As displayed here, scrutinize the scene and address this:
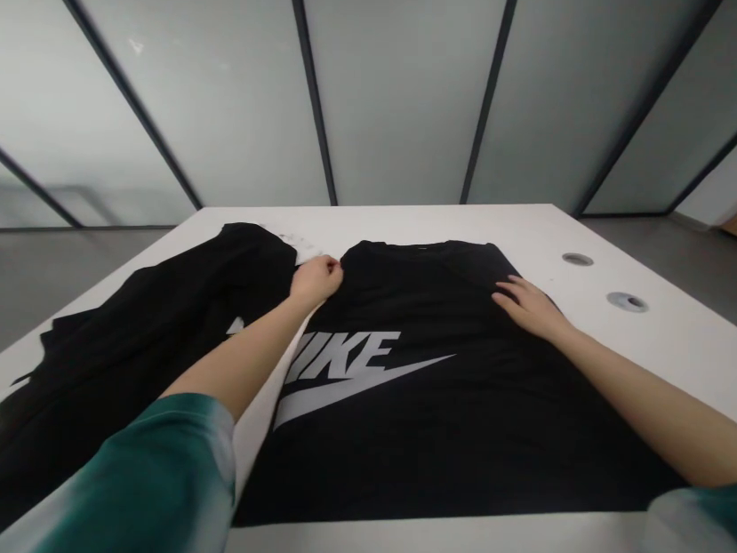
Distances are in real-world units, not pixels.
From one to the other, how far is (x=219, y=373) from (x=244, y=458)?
0.133 metres

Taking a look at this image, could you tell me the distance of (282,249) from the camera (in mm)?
654

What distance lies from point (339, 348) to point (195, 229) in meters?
0.671

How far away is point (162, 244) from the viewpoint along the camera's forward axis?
2.574 ft

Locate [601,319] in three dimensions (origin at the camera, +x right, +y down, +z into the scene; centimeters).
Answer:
(42.4, 10.3, 47.3)

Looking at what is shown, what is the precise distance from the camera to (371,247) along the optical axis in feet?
2.268

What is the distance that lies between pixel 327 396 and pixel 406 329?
0.557 feet

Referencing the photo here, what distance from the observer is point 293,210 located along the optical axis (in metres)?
0.911

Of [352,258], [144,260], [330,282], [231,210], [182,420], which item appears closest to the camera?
[182,420]

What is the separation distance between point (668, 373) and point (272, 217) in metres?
0.994

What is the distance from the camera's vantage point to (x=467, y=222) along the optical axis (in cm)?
80.9

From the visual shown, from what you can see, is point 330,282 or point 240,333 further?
point 330,282

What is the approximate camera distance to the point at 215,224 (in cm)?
83.3

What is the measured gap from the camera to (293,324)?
15.28 inches

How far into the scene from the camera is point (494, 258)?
0.621 meters

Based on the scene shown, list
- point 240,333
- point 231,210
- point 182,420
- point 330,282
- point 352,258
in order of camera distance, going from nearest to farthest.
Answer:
point 182,420 < point 240,333 < point 330,282 < point 352,258 < point 231,210

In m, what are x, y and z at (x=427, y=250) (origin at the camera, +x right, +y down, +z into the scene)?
(0.149, -0.088, 0.676)

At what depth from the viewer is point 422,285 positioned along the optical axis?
1.770 feet

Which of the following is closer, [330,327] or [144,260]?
[330,327]

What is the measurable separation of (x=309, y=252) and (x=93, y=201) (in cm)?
292.8

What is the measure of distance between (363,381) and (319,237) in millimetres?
512

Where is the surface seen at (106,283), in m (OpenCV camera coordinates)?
(-0.560, 0.018, 0.653)
